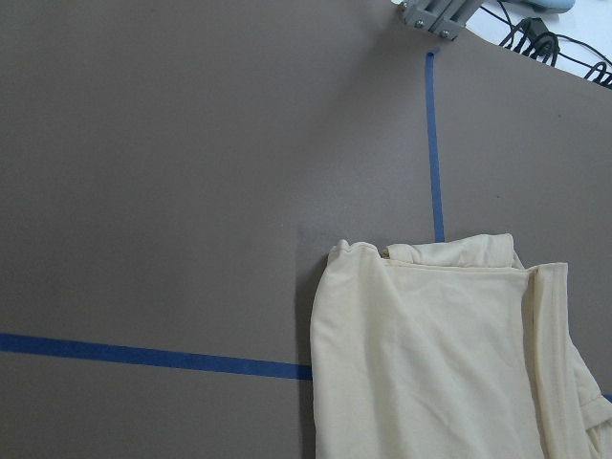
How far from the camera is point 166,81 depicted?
1.179 feet

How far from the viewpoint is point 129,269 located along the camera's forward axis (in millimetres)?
296

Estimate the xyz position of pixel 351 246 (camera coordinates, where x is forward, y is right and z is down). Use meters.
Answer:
(0.360, 0.036, 0.011)

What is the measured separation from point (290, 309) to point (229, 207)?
0.089m

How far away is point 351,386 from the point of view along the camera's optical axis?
31.7 centimetres

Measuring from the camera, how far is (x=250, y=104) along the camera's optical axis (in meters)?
0.380

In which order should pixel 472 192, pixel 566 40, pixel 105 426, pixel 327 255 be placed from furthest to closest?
pixel 566 40 > pixel 472 192 > pixel 327 255 > pixel 105 426

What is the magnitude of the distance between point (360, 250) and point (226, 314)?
0.120 metres

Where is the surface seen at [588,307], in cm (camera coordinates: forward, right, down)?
(43.2, 27.5, 7.3)

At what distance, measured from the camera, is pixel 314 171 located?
377 millimetres

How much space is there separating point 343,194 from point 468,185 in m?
0.139

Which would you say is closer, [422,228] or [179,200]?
[179,200]

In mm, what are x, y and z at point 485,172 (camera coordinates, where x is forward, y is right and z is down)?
(450, 181, -60)

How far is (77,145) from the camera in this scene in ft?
1.033

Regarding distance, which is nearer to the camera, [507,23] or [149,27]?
[149,27]

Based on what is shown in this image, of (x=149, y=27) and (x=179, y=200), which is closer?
(x=179, y=200)

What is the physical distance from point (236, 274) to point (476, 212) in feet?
0.799

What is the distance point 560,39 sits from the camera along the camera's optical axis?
79.3cm

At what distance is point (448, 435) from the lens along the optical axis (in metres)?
0.332

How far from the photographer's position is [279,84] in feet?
1.308

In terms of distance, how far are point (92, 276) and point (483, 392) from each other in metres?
0.305

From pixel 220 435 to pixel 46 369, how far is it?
111 mm

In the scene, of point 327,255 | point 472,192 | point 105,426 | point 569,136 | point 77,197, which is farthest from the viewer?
point 569,136
